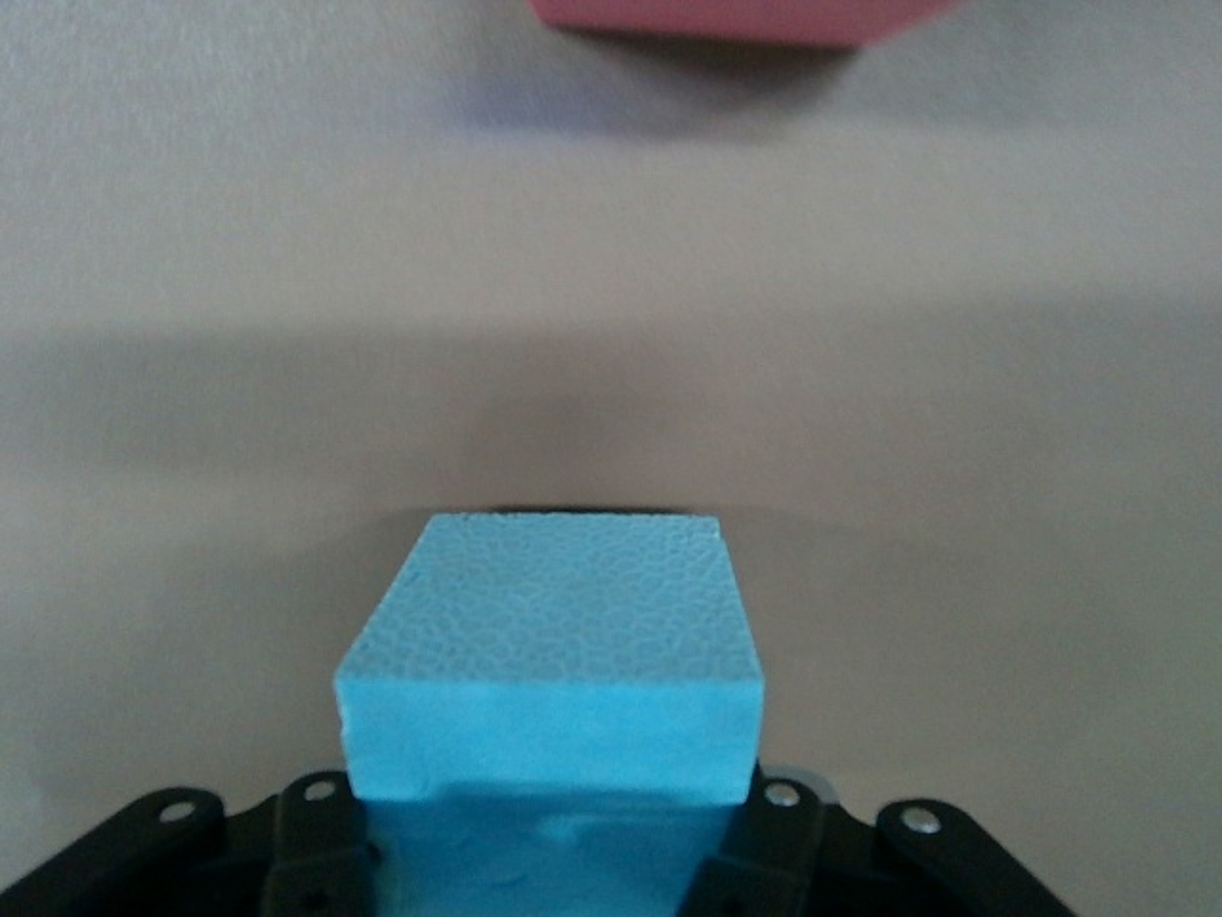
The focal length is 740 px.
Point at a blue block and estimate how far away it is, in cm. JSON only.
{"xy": [554, 658], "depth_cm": 10.7}
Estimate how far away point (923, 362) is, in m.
0.16
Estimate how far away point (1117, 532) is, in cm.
17.0
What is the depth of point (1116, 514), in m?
0.17
